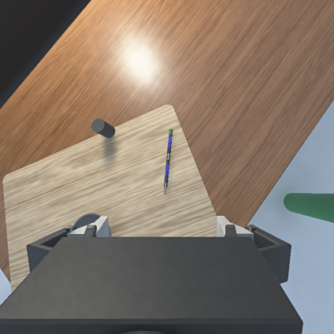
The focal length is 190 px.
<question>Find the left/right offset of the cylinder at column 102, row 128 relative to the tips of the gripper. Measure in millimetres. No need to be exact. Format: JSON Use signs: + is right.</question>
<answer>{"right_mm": -148}</answer>
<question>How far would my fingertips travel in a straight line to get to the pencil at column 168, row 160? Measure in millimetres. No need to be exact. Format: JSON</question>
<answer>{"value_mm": 263}</answer>
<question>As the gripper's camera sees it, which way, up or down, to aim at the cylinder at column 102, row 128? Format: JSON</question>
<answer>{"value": "up"}</answer>
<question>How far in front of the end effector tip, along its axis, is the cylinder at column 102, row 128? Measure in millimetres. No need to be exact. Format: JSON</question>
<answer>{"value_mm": 279}</answer>
